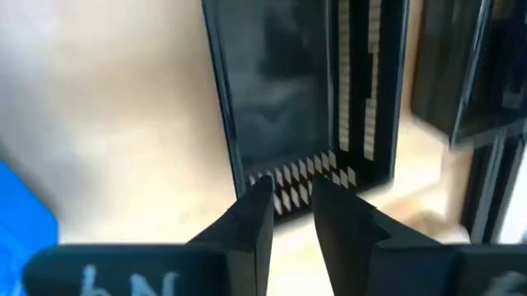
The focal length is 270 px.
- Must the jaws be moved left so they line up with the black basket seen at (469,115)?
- no
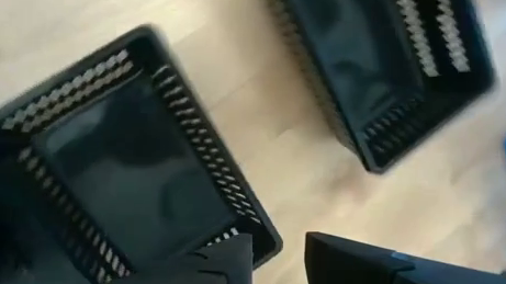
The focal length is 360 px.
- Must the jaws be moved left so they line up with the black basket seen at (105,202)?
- yes
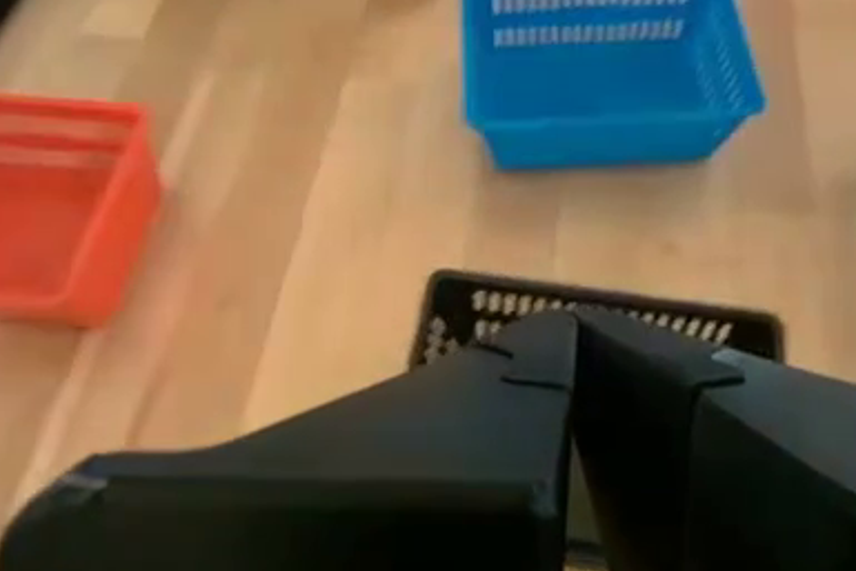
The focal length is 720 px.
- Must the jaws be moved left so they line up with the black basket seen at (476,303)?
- yes
